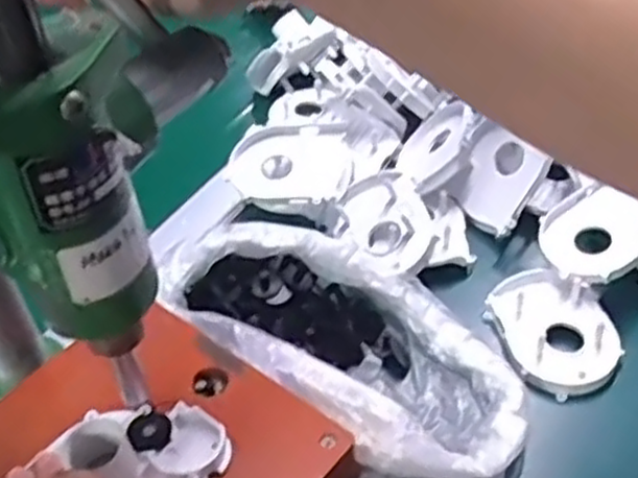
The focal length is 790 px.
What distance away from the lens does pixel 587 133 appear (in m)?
0.292

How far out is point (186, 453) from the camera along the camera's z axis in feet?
1.168

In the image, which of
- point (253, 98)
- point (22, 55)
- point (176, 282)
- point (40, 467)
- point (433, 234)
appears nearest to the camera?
point (22, 55)

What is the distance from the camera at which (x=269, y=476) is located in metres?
0.349

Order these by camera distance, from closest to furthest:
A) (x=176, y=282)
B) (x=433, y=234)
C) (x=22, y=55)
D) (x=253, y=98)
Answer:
1. (x=22, y=55)
2. (x=176, y=282)
3. (x=433, y=234)
4. (x=253, y=98)

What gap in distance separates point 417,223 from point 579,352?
0.129 m

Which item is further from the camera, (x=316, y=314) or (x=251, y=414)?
(x=316, y=314)

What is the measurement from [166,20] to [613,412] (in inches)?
15.60

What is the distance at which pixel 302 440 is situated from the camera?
36.0 cm

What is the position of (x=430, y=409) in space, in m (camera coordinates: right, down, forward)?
(0.064, 0.097, 0.448)

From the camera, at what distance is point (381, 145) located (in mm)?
595

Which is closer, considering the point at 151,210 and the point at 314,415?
the point at 314,415

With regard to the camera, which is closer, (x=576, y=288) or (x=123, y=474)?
(x=123, y=474)

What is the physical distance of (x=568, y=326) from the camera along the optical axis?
0.475m

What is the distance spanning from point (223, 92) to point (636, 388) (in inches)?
15.93

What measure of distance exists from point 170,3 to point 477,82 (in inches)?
4.81

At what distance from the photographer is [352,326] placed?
489 mm

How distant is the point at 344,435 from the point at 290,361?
62 millimetres

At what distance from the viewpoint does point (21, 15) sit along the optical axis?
0.717 ft

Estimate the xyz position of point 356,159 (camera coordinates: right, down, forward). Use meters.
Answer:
(0.028, -0.060, 0.597)

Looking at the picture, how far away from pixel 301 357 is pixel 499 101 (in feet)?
0.596

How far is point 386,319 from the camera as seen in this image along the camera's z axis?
19.24 inches

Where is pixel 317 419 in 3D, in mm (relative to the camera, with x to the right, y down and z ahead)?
(0, 84, 369)
